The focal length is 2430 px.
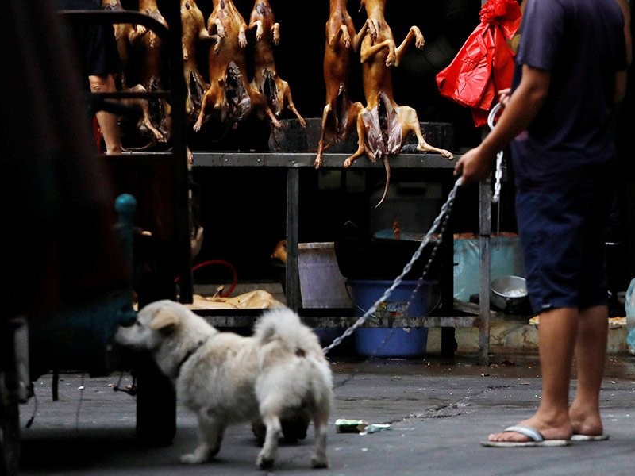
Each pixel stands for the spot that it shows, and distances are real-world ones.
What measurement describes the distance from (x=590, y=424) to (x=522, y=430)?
422 millimetres

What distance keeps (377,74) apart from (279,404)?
957 centimetres

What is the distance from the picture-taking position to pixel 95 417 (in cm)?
1279

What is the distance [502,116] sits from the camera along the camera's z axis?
30.7 ft

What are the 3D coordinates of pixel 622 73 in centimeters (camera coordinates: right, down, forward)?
(124, -67, 987)

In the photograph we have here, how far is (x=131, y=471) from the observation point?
9.26 meters

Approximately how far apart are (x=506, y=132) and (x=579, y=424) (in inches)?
52.8

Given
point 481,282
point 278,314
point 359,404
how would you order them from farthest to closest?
point 481,282 → point 359,404 → point 278,314

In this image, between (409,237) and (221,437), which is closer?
(221,437)

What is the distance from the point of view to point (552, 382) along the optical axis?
9.36 metres

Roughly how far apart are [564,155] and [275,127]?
9.41 meters

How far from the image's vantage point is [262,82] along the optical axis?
19.0m

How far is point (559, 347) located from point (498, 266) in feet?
47.8

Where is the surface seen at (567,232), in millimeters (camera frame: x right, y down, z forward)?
(958, -20, 9293)

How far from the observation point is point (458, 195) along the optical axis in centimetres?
2412

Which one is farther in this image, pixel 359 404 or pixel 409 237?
pixel 409 237

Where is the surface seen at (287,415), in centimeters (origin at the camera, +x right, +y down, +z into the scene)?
(-11, 65, 892)

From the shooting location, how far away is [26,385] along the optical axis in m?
8.69

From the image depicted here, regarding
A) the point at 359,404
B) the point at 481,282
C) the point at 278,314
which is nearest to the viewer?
the point at 278,314

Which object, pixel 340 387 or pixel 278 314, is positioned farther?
pixel 340 387

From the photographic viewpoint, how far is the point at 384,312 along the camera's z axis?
18.2 metres

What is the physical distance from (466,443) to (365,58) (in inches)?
327

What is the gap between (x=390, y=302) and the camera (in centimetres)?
1853
